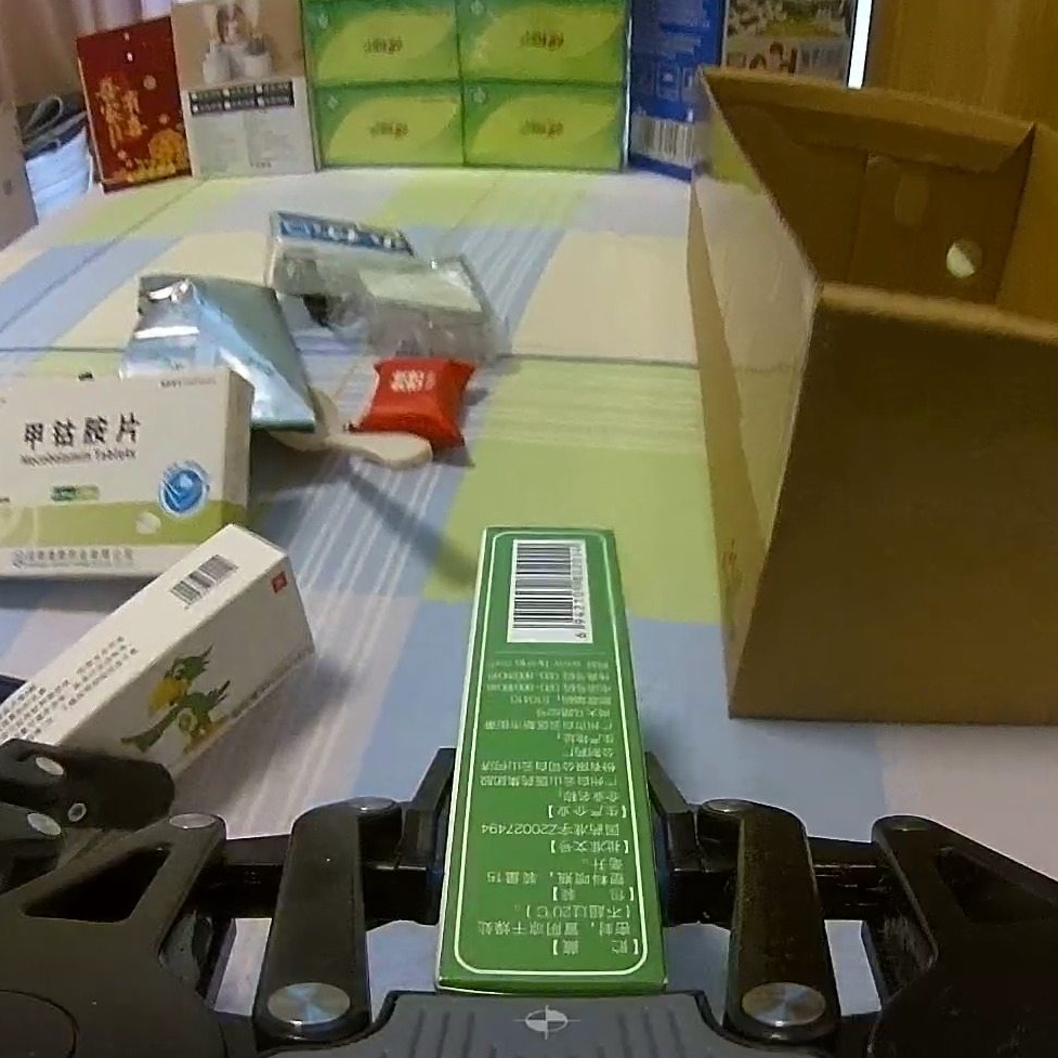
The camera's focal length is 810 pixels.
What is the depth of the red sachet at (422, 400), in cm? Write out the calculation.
Physical size: about 3.7 cm
Endpoints: (373, 393), (461, 406)
Apparent size = sqrt((461 - 373)^2 + (406 - 393)^2) = 89 px
Depth = focal length * physical size / apparent size = 810 * 3.7 / 89 = 33.7 cm
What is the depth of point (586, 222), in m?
0.524
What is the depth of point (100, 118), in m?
0.582
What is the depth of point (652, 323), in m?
0.412
